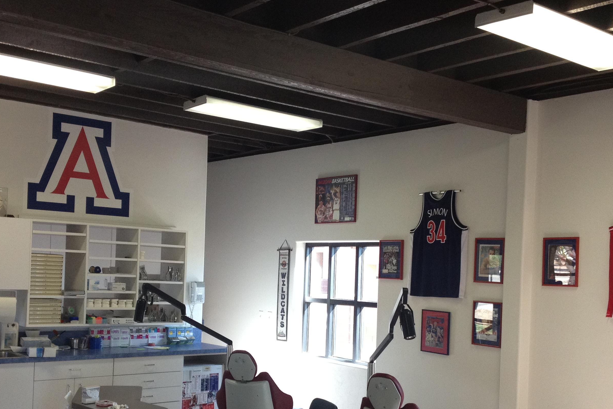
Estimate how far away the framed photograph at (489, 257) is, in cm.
695.9
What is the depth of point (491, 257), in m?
6.95
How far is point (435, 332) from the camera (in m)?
7.41
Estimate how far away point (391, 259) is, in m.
7.90
